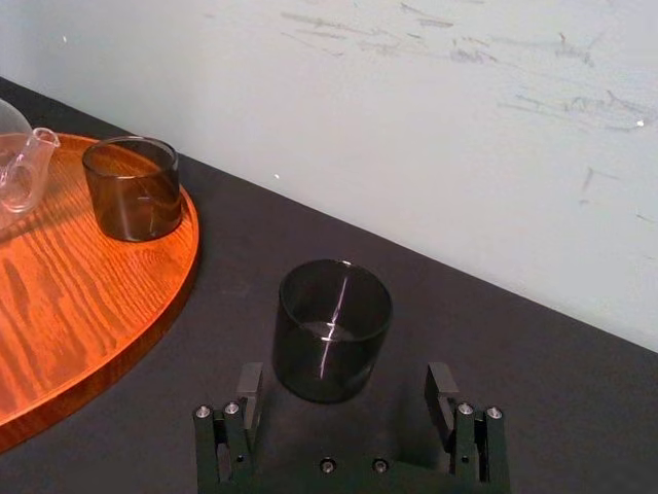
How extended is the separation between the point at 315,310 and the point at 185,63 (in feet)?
0.955

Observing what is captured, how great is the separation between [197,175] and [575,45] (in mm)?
349

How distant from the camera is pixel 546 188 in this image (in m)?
0.306

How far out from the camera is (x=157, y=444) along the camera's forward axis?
0.680 feet

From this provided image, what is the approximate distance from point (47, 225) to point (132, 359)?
160 millimetres

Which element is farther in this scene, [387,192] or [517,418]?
[387,192]

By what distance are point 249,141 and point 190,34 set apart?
111mm

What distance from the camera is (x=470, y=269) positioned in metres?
0.369

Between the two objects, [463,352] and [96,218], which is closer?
[463,352]

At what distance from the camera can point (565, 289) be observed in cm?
33.8

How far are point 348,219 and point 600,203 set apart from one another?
212 mm

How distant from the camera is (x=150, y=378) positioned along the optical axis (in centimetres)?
23.6

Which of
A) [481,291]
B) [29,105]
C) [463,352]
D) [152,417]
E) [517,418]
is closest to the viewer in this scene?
[152,417]

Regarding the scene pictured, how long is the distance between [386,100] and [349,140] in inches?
1.94

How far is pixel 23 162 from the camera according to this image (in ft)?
0.879

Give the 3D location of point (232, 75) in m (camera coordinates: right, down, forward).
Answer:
(-0.093, -0.168, 0.382)

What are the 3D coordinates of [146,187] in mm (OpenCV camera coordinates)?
(-136, -48, 297)

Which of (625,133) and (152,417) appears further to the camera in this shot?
(625,133)

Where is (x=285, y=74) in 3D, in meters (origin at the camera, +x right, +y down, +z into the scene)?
(-0.041, -0.158, 0.357)

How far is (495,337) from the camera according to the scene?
30.8 centimetres

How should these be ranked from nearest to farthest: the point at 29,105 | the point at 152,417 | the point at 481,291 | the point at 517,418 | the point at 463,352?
the point at 152,417
the point at 517,418
the point at 463,352
the point at 481,291
the point at 29,105

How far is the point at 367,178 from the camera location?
0.371 metres

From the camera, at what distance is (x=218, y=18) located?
0.359 m
